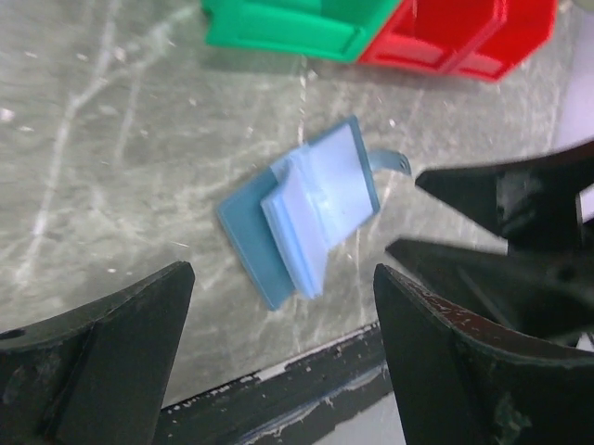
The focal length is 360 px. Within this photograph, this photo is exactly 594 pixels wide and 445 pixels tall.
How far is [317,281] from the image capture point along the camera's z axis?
0.295 meters

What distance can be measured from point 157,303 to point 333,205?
0.231 m

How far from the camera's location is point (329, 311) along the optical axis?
370 mm

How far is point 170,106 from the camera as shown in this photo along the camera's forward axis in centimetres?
23.1

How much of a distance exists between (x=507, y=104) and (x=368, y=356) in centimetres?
40.1

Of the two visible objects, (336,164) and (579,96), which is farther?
(579,96)

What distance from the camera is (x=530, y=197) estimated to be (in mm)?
223

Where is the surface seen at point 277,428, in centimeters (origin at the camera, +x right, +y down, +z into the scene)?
(-1.8, 19.8, 35.1)

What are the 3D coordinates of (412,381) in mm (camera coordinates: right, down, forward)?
(36, 48, 111)

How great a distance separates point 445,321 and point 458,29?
0.324 m

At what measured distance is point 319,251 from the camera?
12.42 inches

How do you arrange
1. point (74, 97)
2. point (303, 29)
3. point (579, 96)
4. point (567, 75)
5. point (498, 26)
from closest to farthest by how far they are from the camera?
point (74, 97) < point (303, 29) < point (498, 26) < point (567, 75) < point (579, 96)

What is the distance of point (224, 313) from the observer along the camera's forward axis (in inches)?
11.48

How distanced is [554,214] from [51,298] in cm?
30.9

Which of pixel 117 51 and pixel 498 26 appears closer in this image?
pixel 117 51

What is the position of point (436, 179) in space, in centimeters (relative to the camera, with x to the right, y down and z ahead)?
(9.4, -3.1, 24.3)

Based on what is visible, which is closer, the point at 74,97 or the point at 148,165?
the point at 74,97

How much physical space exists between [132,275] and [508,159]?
55.0 centimetres

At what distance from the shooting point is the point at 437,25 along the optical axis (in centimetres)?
33.4

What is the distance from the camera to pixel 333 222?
335 mm

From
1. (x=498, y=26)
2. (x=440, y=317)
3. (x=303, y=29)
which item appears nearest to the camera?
(x=440, y=317)

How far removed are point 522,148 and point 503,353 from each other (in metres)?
0.616

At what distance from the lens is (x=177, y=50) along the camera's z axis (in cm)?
22.6
